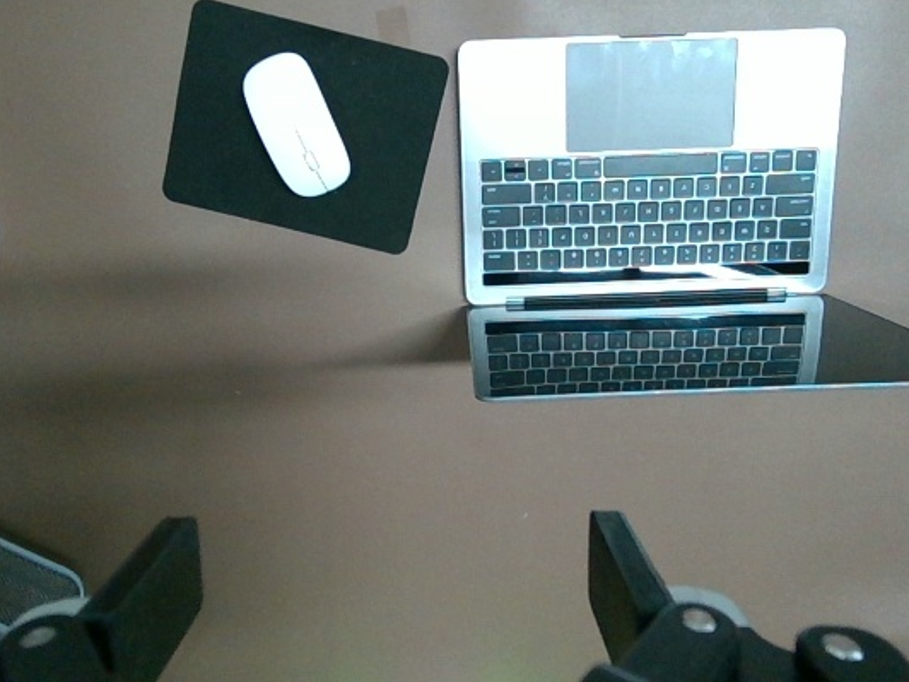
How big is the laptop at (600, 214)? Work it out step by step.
True span ≈ 30.0 cm
Opposite edges: (464, 219), (831, 207)
Apparent span = √((831 - 464)² + (219 - 207)²) = 367 px
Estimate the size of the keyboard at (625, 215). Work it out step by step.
True span ≈ 27.0 cm
Opposite edges: (483, 222), (814, 206)
Apparent span = √((814 - 483)² + (222 - 206)²) = 331 px
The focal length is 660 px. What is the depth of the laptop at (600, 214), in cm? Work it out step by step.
Distance from the camera = focal length × true span / apparent span = 660 × 30.0 / 367 = 54.0 cm
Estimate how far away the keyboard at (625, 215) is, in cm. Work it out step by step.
Distance from the camera = focal length × true span / apparent span = 660 × 27.0 / 331 = 53.8 cm
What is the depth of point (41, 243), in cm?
55.2
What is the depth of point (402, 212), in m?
0.545
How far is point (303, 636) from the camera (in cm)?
62.5
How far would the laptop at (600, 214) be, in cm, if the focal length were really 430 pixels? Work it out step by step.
Distance from the camera = focal length × true span / apparent span = 430 × 30.0 / 367 = 35.1 cm
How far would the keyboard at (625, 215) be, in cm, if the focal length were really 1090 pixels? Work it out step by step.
Distance from the camera = focal length × true span / apparent span = 1090 × 27.0 / 331 = 88.9 cm
